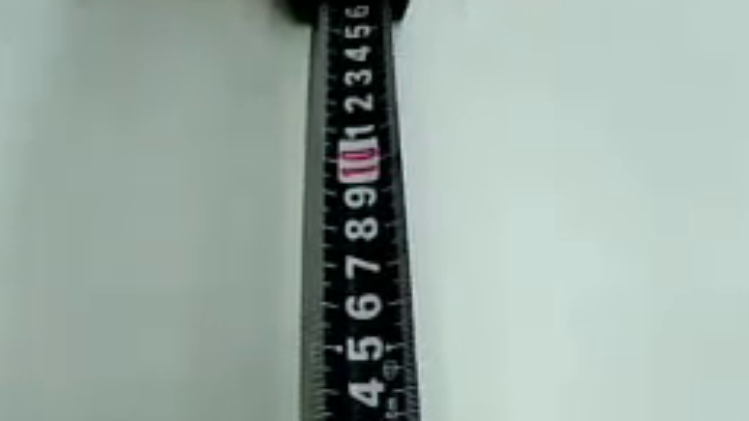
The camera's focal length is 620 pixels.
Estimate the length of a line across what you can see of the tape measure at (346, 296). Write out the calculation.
True size: about 2.4 cm
Edges: (304, 297), (409, 295)
Size in pixels = sqrt((409 - 304)^2 + (297 - 295)^2) = 105 px
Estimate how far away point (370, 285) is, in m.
0.140
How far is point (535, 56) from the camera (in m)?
0.190
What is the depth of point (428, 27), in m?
0.195
